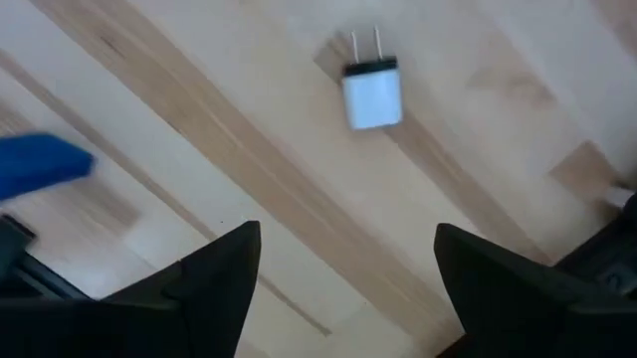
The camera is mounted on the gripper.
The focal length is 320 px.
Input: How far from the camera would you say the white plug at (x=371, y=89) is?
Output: Estimated at 0.169 m.
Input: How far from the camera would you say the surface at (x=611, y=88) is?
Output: Estimated at 0.193 m.
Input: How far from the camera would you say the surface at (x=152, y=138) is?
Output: Estimated at 0.204 m.
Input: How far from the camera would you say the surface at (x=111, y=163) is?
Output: Estimated at 0.209 m.
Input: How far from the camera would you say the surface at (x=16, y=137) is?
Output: Estimated at 0.183 m.
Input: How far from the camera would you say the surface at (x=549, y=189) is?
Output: Estimated at 0.210 m.
